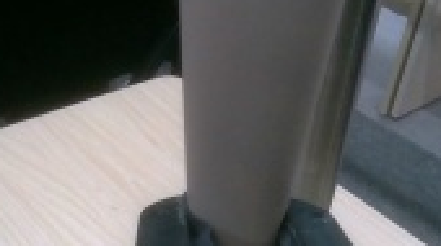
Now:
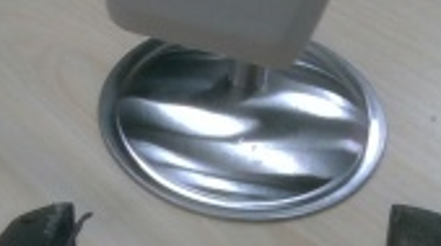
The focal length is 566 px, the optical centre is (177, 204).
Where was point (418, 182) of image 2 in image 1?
out of view
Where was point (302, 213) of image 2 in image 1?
out of view
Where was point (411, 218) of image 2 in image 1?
on the gripper
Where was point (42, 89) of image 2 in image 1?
out of view
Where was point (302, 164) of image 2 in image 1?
out of view
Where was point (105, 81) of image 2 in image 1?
out of view
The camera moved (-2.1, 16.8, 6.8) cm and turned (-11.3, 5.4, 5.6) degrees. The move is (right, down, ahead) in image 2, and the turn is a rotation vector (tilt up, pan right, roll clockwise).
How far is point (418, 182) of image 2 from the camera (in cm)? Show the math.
Match in image 1: out of view, so can't triangulate
Depth ≈ 27.3 cm
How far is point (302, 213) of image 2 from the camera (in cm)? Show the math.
Match in image 1: out of view, so can't triangulate
Depth ≈ 25.6 cm
